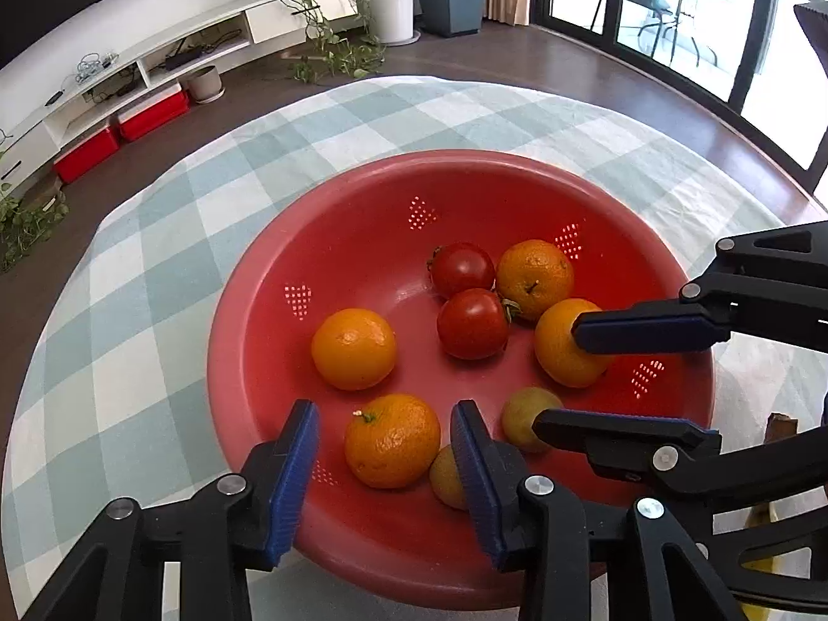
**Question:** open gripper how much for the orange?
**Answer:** 3.6 centimetres

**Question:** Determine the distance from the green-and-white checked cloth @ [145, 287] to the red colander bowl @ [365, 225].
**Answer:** 16.2 centimetres

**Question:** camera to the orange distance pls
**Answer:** 13.1 centimetres

